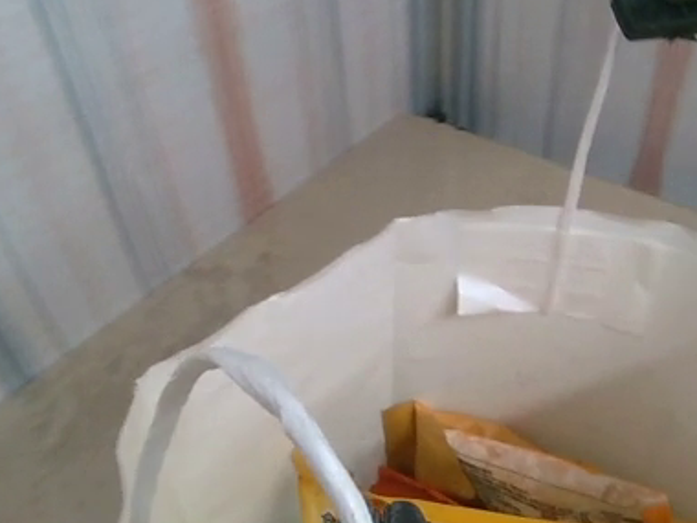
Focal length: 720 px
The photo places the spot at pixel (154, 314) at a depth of 62.5 cm.
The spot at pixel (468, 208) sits 71.5 cm from the camera.
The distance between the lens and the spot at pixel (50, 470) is 51.0 cm.
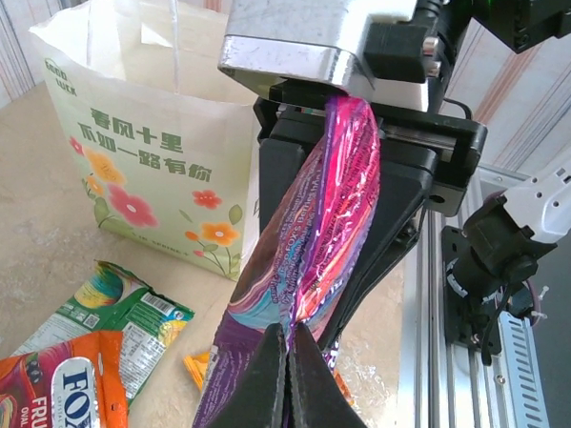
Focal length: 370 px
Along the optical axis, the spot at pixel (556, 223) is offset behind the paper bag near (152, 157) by 5.2 cm.
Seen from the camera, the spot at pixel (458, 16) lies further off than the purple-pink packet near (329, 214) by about 9.4 cm.
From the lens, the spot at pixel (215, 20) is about 39.2 cm away.
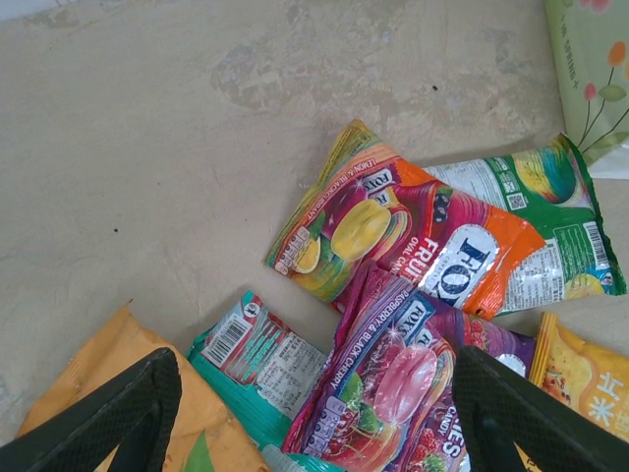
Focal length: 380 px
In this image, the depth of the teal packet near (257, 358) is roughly 26.4 cm.
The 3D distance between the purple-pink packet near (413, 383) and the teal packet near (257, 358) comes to 10.4 cm.
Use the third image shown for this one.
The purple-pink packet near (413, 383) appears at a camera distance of 23.7 cm.
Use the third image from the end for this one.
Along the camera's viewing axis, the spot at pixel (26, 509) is 48.8 cm out.
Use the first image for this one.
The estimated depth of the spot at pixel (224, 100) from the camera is 63.3 cm.
